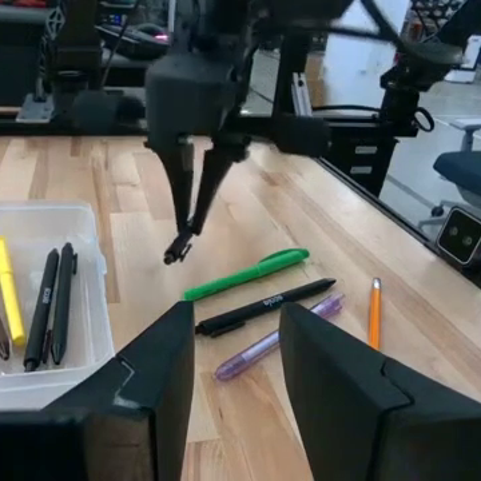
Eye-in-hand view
How far would the fingers have to move in a straight line to touch the black pen located at (265, 307)?
(A) 118 millimeters (B) 56 millimeters (C) 26 millimeters (D) 250 millimeters
D
Which way must you shift to be aligned with the green pen located at (249, 274): left or right?
(A) right (B) left
A
You're trying to reach the orange pencil located at (373, 310). Move left or right?
(A) right (B) left
A
How far ahead of your fingertips is the orange pencil located at (373, 310), counting only the way the gripper faces?
(A) 211 millimeters (B) 130 millimeters
A
